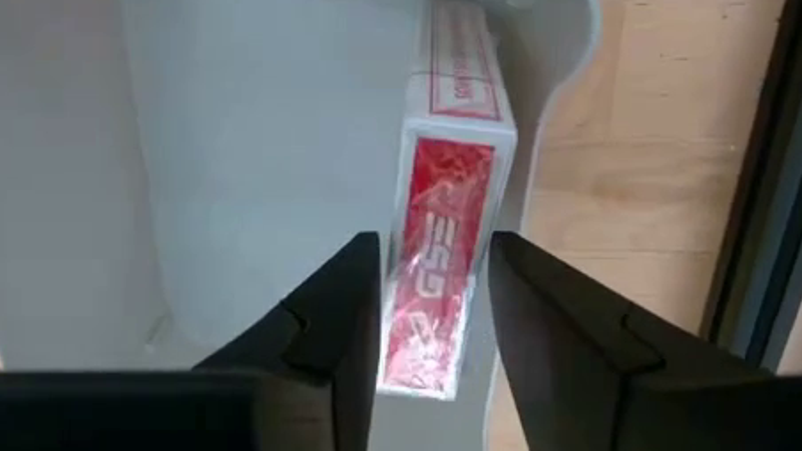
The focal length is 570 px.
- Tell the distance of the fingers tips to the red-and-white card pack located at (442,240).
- 0.9 cm
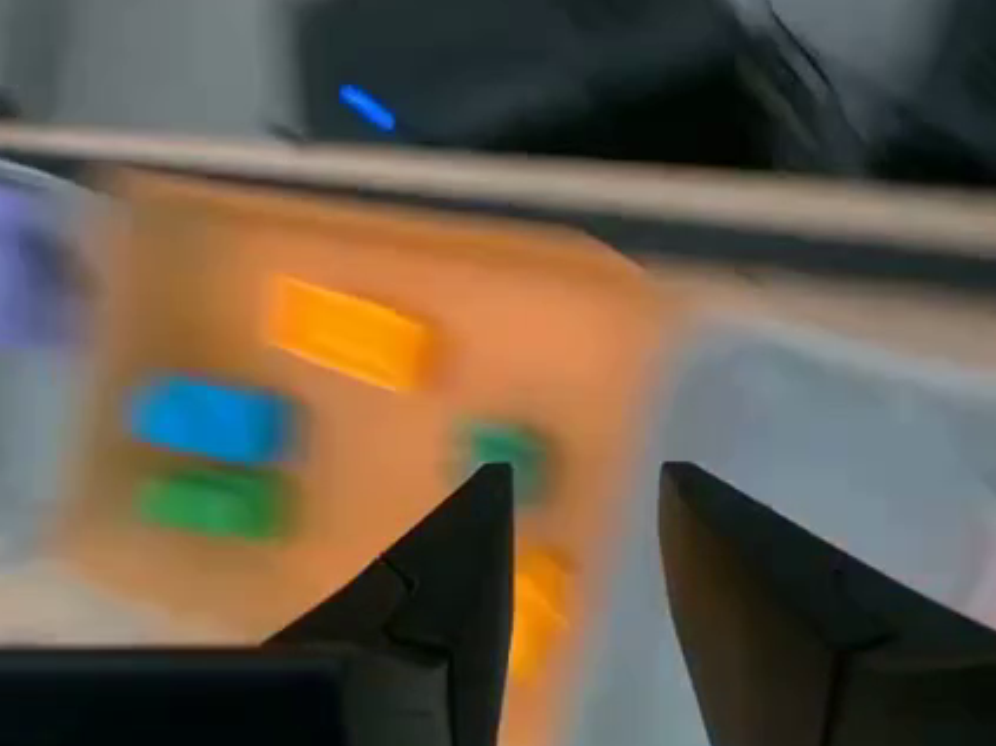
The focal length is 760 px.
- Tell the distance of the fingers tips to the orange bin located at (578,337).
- 21.2 cm
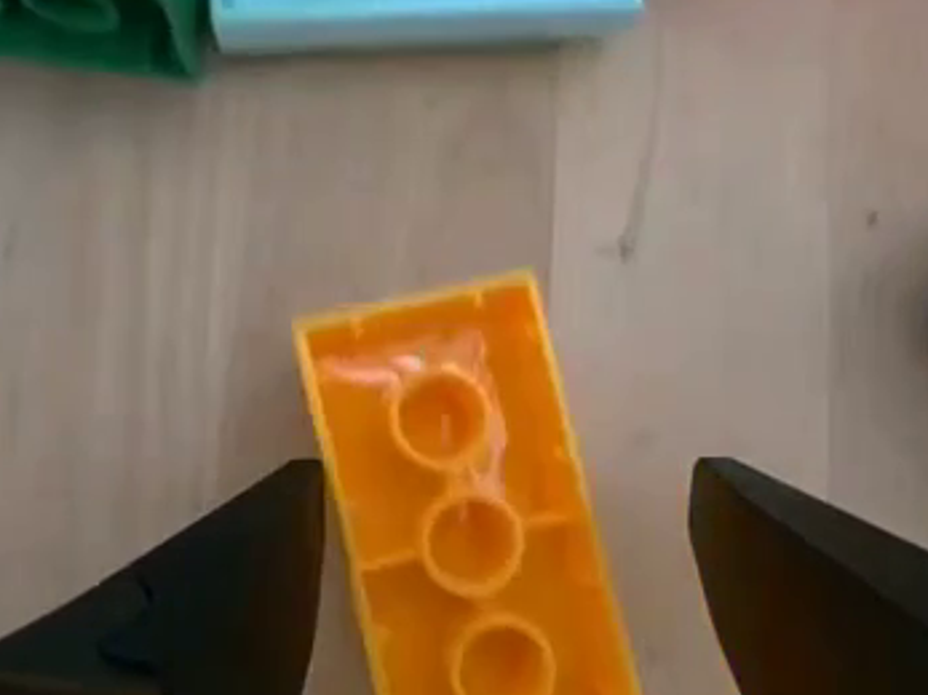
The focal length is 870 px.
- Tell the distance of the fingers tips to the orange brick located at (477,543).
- 0.8 cm
